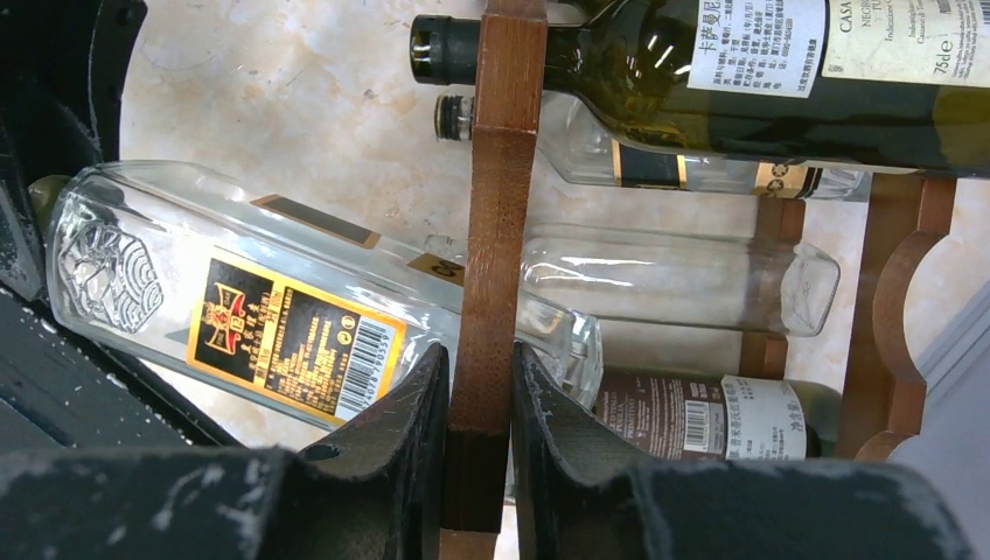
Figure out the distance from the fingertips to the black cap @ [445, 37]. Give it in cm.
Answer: 14.3
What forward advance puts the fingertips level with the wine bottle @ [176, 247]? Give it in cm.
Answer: 3.8
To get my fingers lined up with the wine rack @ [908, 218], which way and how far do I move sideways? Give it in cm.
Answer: 19.1 right
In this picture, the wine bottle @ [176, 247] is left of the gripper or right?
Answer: left
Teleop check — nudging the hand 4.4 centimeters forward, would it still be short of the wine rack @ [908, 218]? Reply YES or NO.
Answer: YES.
